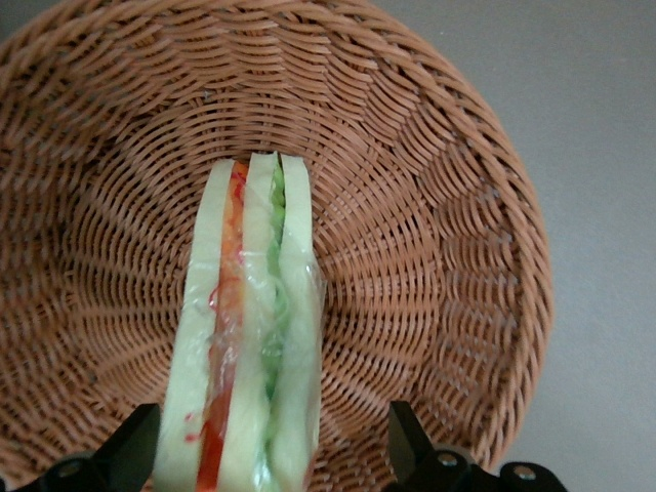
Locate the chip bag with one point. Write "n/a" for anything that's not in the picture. n/a
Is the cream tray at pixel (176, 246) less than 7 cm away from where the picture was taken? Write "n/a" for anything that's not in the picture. n/a
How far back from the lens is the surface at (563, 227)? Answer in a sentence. The camera is 22.1 cm from the surface at (563, 227).
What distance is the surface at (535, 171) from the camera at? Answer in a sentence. The surface at (535, 171) sits about 21.6 cm away.
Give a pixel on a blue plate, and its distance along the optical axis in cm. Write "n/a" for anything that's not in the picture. n/a
